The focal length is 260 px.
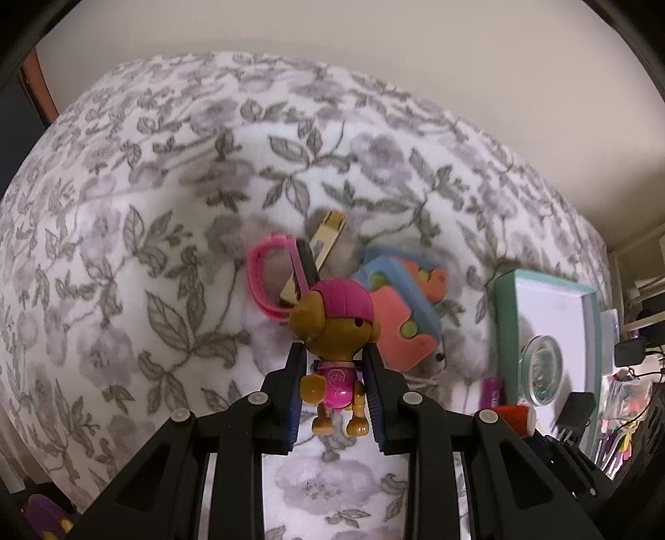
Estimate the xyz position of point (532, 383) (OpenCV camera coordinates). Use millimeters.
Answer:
(175, 86, 160)

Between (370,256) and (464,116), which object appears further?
(464,116)

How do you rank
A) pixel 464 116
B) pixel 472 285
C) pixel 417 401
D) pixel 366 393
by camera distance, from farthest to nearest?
1. pixel 464 116
2. pixel 472 285
3. pixel 366 393
4. pixel 417 401

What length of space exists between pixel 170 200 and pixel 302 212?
126 millimetres

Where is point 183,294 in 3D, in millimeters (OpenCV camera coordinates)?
(-114, 7, 173)

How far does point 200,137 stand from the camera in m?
0.216

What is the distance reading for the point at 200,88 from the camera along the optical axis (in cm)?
24.3

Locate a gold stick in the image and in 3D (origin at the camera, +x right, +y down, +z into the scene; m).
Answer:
[328, 232], at (-0.002, -0.038, 0.184)

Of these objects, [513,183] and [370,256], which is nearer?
[370,256]

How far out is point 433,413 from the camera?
0.068 meters

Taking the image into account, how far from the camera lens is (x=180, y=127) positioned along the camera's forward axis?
21.8 cm

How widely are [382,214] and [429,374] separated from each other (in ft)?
0.459

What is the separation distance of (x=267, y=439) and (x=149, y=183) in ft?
0.835

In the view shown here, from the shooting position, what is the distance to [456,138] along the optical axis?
27.6 cm

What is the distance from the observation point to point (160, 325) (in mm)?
163

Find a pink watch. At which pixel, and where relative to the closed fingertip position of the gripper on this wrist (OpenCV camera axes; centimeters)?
(266,282), offset (-4.8, -3.7, 5.6)

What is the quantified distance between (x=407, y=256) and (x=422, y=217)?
5.9 centimetres

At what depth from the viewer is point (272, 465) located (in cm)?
14.8

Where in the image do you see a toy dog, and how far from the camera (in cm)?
[332, 328], 10.7 cm

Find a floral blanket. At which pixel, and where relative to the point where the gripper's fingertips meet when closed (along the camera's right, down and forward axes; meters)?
(124, 249), offset (-0.184, -0.067, 0.041)

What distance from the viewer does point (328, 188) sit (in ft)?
0.712
